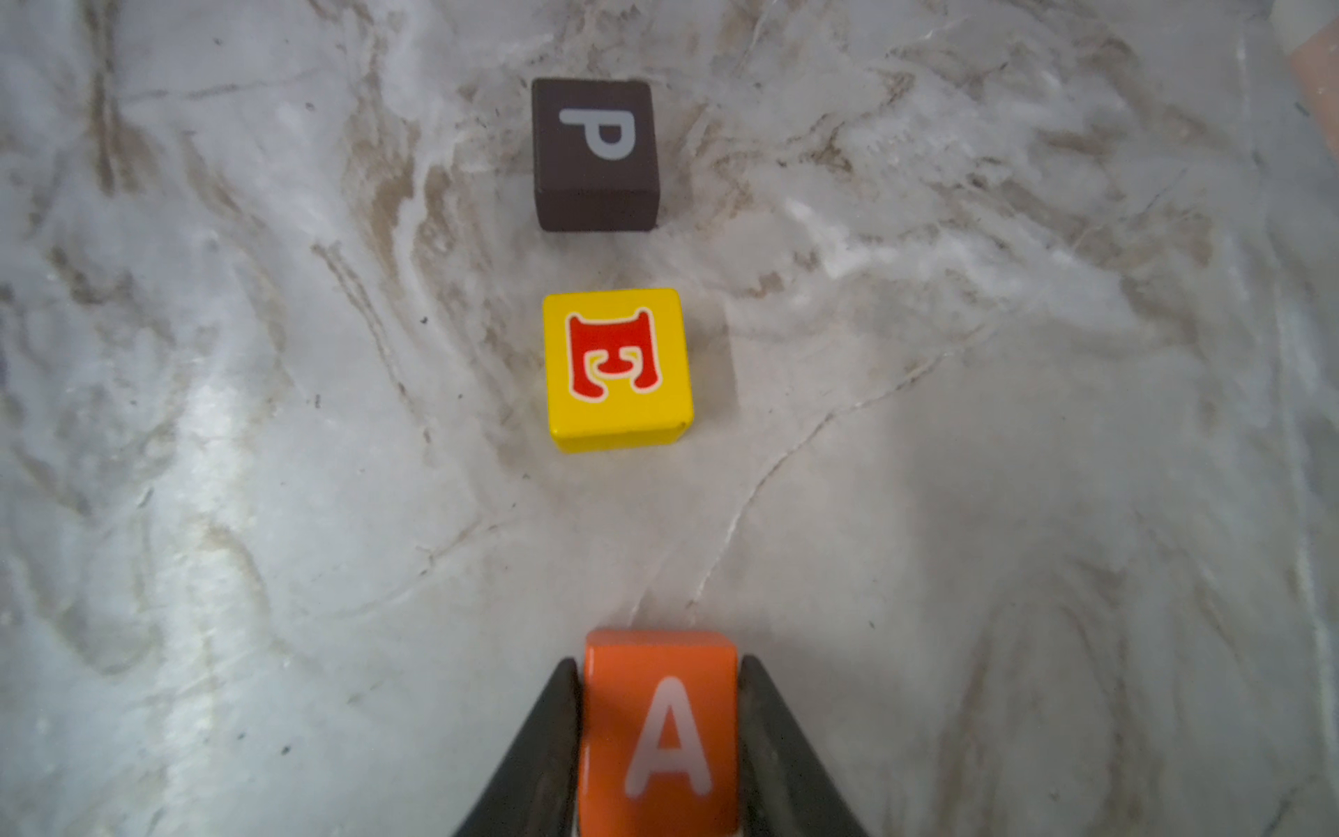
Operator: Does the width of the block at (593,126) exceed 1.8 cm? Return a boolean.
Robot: true
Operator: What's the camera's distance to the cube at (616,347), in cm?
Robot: Its depth is about 9.4 cm.
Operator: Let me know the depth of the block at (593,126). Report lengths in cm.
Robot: About 11.0 cm.
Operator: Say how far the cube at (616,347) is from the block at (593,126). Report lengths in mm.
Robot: Around 53 mm.
